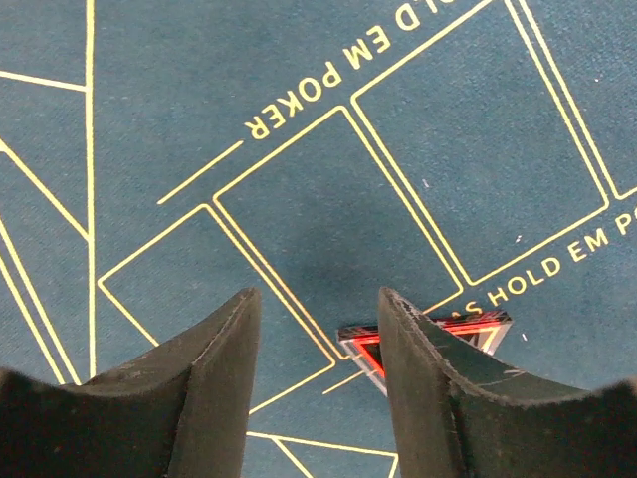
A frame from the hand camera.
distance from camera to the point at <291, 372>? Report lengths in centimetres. 19.1
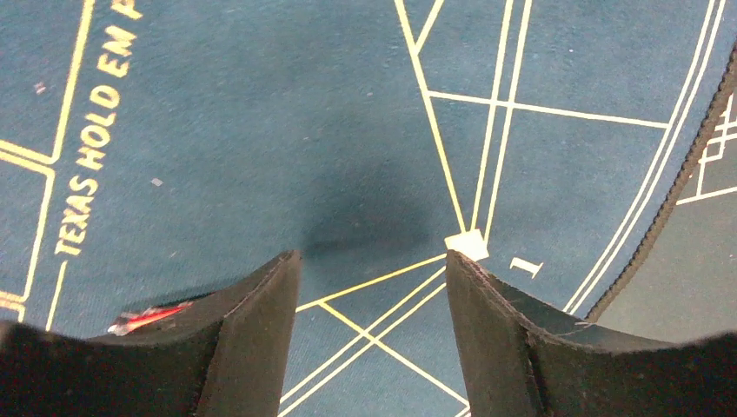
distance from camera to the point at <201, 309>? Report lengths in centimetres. 8.8
